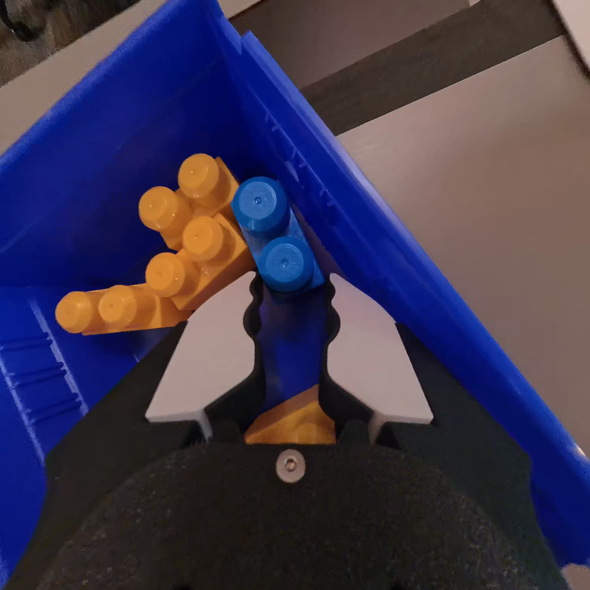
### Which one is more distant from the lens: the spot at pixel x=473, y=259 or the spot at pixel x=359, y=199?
spot at pixel x=473, y=259

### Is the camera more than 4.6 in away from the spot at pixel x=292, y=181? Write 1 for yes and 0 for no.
1

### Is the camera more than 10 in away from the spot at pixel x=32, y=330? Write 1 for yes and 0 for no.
0

